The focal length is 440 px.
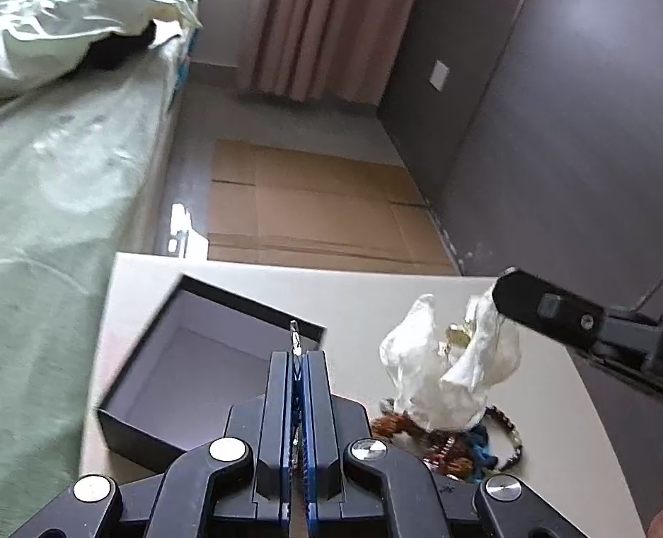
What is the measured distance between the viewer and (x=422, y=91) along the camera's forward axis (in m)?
1.42

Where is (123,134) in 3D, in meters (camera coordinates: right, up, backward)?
(-0.261, 0.170, -0.488)

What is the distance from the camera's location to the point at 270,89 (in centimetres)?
155.0

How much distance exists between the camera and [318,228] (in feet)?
3.77

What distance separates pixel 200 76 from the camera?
157.2 cm

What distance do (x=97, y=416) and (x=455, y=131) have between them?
4.102 ft

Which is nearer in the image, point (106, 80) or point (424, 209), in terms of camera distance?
point (106, 80)

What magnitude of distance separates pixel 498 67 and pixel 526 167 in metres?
0.31

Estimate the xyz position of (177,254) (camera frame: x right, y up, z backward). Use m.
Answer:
(-0.348, 0.030, -0.945)

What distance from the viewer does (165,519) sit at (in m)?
0.06

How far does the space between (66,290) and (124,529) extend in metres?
0.30

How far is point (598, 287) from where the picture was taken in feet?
2.37

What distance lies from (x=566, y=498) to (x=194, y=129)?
55.36 inches

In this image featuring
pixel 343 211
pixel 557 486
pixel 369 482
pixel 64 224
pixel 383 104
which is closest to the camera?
pixel 369 482

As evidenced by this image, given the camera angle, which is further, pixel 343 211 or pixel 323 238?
pixel 343 211

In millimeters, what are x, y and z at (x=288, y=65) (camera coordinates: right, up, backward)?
(-150, 753, -1484)

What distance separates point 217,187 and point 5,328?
948 millimetres

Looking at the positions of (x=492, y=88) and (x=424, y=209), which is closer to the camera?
(x=492, y=88)

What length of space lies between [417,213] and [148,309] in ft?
3.68

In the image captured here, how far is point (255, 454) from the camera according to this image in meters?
0.08

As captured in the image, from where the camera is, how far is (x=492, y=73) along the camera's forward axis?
104.7 cm

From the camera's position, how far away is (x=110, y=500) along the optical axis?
0.06m

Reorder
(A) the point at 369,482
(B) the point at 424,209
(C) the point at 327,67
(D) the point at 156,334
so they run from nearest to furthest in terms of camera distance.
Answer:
1. (A) the point at 369,482
2. (D) the point at 156,334
3. (B) the point at 424,209
4. (C) the point at 327,67
